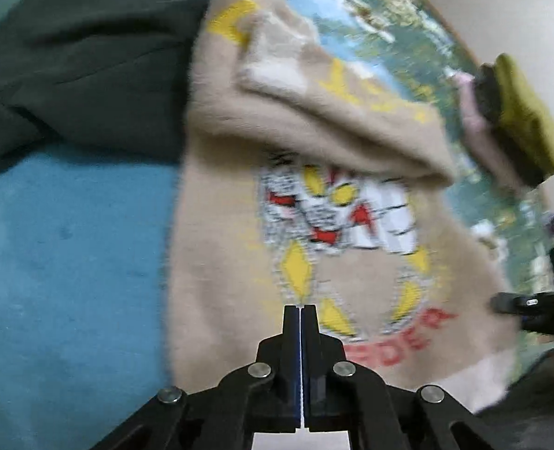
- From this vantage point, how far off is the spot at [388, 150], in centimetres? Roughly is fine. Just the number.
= 28
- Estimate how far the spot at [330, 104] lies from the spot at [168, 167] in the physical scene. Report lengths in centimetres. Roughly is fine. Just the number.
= 15
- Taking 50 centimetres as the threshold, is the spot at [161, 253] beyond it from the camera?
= no
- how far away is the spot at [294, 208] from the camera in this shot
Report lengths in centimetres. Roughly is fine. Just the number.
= 25
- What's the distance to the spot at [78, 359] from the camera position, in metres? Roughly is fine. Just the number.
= 0.15
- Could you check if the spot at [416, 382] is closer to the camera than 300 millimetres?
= yes
